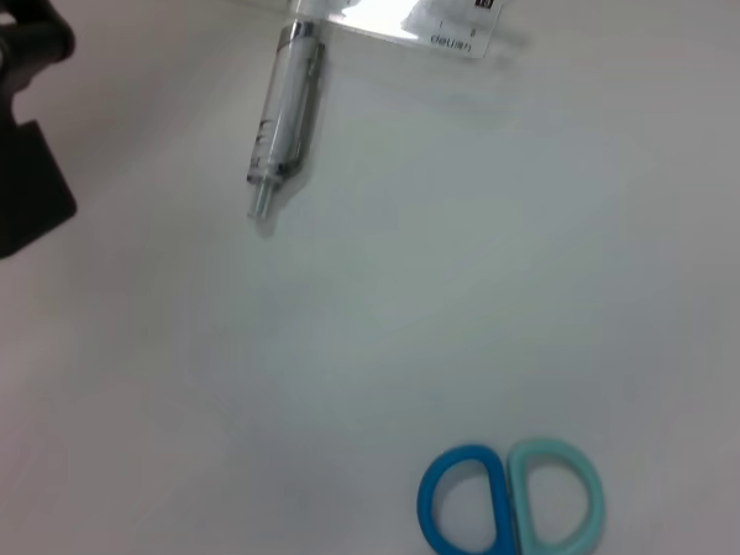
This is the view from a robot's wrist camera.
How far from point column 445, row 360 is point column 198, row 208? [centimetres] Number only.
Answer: 9.3
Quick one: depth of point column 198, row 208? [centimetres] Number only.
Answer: 24.3
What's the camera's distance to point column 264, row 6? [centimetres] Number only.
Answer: 24.6
